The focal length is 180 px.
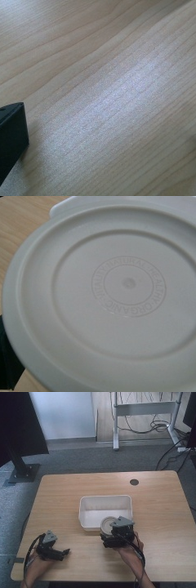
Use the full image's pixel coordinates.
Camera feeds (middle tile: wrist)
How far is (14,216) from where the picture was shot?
350 millimetres

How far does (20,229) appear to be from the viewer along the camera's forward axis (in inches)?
12.75

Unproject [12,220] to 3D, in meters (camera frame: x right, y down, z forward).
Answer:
(-0.163, -0.140, 0.342)

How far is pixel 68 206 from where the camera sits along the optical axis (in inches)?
7.69

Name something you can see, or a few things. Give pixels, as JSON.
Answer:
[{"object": "plate", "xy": [133, 294]}]

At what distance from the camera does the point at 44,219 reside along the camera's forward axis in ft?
1.117

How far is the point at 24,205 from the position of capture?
1.234ft

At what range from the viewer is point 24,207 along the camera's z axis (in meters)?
0.372

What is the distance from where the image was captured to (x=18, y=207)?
372mm

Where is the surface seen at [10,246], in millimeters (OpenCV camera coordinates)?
(-144, -77, 294)

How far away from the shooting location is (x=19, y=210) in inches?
14.30
